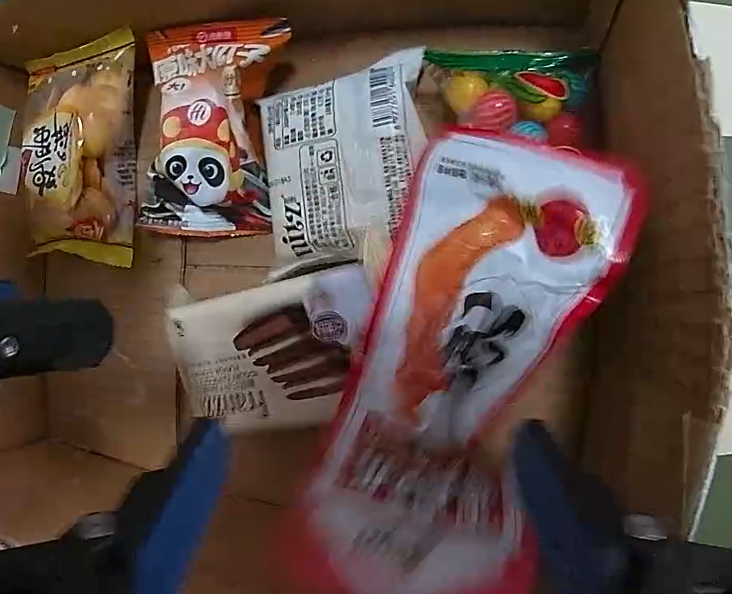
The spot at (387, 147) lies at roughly 18.4 cm from the camera.
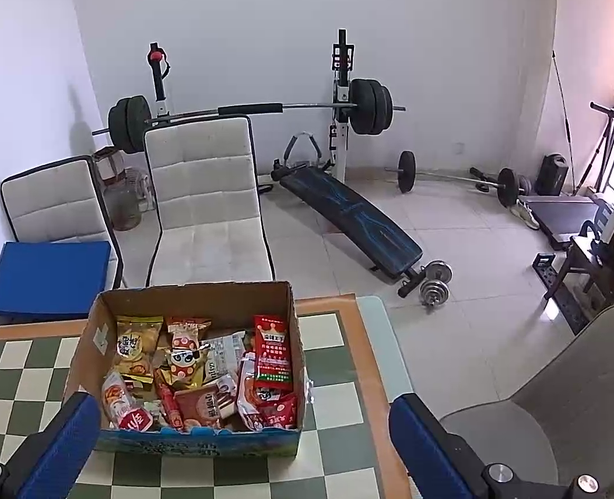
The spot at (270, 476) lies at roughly 41.9 cm from the camera.
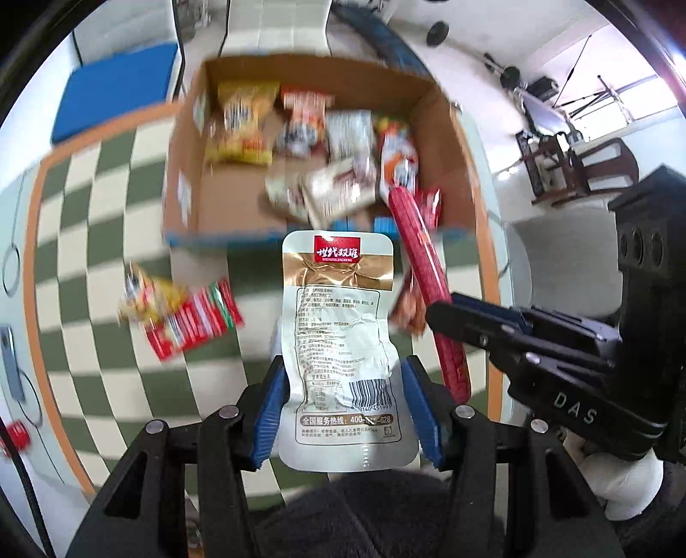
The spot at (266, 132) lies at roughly 29.8 cm from the camera.
